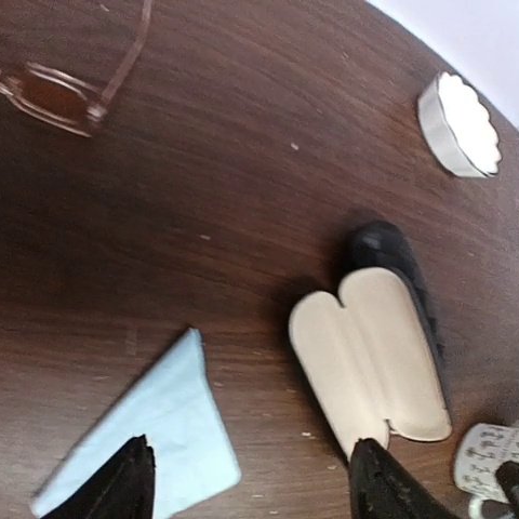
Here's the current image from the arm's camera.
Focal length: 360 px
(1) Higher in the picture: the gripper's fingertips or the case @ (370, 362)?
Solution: The case @ (370, 362)
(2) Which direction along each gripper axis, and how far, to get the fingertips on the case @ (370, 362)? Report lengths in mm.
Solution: Right 93mm / down 90mm / forward 153mm
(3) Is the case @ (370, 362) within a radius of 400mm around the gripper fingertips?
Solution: Yes
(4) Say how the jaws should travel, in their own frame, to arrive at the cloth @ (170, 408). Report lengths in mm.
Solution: Left 52mm / down 84mm / forward 99mm
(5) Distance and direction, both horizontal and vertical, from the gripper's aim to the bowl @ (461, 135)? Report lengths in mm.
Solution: Right 240mm / up 83mm
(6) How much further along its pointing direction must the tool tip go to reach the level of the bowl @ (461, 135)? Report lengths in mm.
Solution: 322mm
